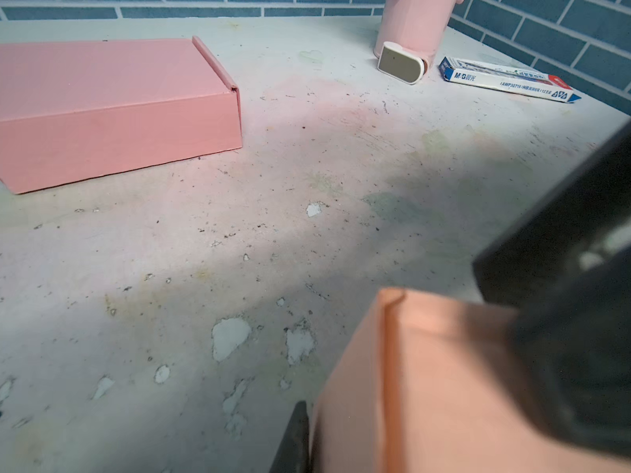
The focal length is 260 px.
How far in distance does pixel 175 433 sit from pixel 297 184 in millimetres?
163

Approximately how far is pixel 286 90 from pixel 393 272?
24.2 cm

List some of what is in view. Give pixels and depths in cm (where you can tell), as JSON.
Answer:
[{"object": "panel", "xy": [423, 389]}, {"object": "closed pink box", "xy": [91, 110], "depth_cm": 16.9}]

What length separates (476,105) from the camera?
0.355m

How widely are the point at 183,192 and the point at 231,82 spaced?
0.281 ft

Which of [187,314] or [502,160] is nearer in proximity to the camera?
[187,314]

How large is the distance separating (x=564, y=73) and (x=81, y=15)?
31.34 inches

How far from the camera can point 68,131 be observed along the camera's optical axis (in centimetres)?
16.9

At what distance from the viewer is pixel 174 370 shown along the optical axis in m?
0.121

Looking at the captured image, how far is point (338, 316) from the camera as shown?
0.147 m

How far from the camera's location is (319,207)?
0.200 m

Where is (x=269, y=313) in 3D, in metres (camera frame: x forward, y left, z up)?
(0.144, 0.025, -0.040)

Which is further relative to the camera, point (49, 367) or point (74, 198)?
point (74, 198)

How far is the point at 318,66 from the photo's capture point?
1.215 feet

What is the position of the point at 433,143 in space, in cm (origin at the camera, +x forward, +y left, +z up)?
(28.0, -12.2, 8.8)

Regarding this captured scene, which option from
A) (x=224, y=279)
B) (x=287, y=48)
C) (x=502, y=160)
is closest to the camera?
(x=224, y=279)

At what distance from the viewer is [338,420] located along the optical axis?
6.1 centimetres

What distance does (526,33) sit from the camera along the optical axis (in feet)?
1.810
